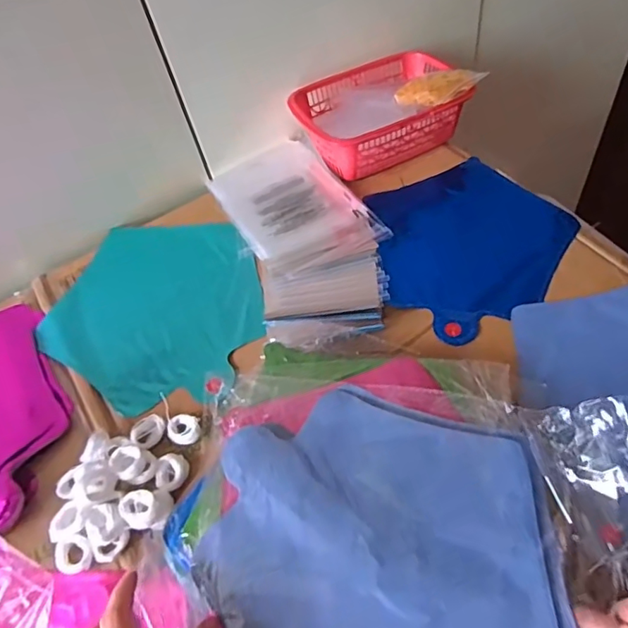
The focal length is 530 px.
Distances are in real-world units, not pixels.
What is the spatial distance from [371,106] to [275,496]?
506 mm

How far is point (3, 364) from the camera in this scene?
0.56 meters

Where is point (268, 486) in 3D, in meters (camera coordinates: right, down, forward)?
(-0.030, 0.124, 0.409)

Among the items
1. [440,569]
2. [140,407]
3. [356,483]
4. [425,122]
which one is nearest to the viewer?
[440,569]

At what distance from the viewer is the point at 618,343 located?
0.48 meters

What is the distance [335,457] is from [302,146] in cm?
43.8

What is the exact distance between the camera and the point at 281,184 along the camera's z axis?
65.2 centimetres

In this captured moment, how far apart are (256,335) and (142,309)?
134 millimetres

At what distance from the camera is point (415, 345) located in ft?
1.65

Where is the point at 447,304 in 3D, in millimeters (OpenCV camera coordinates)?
(136, -10, 525)

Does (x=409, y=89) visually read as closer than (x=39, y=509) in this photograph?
No

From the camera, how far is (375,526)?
0.38 metres

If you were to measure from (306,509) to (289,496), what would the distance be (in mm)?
16

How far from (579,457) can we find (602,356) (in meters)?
0.13

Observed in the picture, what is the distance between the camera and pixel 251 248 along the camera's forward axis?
1.976 feet

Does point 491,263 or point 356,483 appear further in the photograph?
point 491,263

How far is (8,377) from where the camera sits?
554 millimetres

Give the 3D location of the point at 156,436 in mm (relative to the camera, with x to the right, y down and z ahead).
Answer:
(-133, 104, 495)

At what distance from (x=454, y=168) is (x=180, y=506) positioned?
47.4 cm

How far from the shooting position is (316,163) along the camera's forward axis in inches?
26.13

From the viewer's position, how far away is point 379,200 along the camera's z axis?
0.62 metres

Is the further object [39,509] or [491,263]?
[491,263]

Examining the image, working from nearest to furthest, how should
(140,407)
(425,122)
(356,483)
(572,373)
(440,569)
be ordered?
1. (440,569)
2. (356,483)
3. (572,373)
4. (140,407)
5. (425,122)
